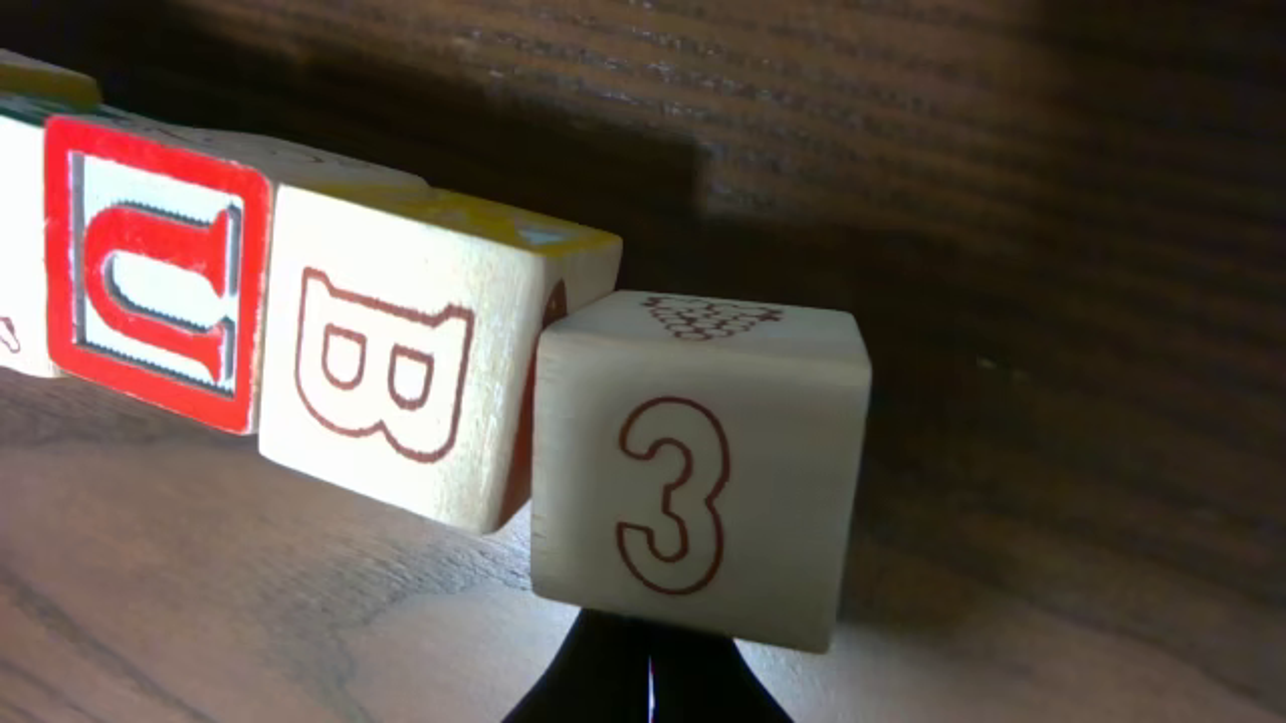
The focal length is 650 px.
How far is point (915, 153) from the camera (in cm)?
7.6
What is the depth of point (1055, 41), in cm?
7.0
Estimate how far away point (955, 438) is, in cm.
8.2
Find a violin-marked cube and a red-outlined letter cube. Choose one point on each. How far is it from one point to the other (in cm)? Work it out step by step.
Violin-marked cube: at (704, 392), depth ≈ 5.9 cm
Red-outlined letter cube: at (157, 209), depth ≈ 6.8 cm
Gap across the image ≈ 6.0 cm
Depth gap = 6.8 - 5.9 = 0.9 cm
Total distance = √(gap across the image² + depth gap²) = √(6.0² + 0.9²) = 6.1 cm
